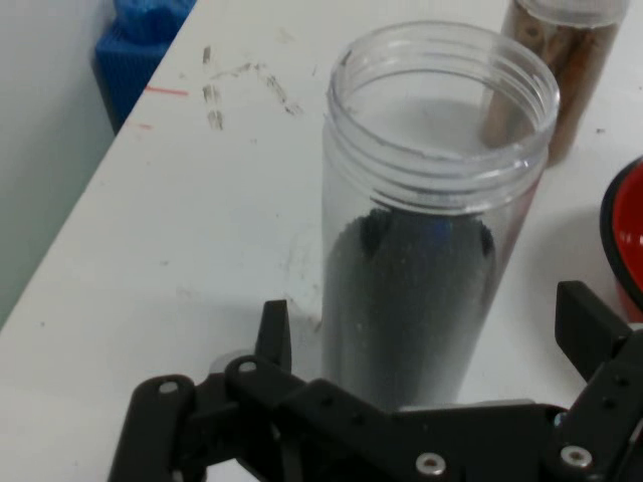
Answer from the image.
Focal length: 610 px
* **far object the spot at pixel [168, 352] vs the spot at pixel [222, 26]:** the spot at pixel [222, 26]
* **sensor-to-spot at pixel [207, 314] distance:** 329 mm
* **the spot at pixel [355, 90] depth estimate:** 177 mm
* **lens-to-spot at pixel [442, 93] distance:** 185 mm
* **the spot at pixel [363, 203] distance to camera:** 168 mm
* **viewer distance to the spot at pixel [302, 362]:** 311 mm
